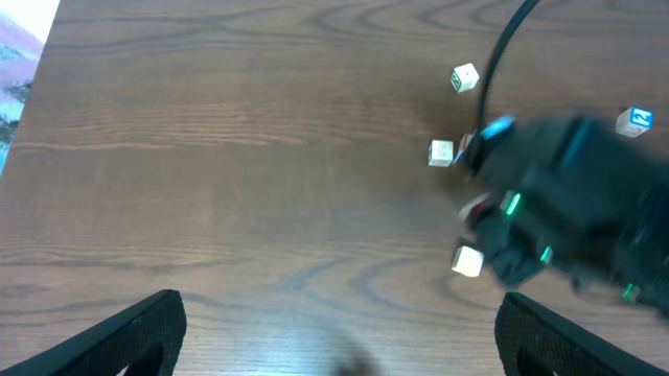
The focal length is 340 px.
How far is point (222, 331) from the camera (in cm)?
46.3
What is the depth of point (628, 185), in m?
0.15
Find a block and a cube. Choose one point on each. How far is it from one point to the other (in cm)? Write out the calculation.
Block: at (635, 119), depth ≈ 49.4 cm
Cube: at (440, 151), depth ≈ 49.4 cm
Offset across the image ≈ 29.1 cm
Depth offset = 49.4 - 49.4 = 0.0 cm
Distance = √(offset across the image² + depth offset²) = √(29.1² + 0.0²) = 29.1 cm
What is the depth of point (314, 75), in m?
0.58
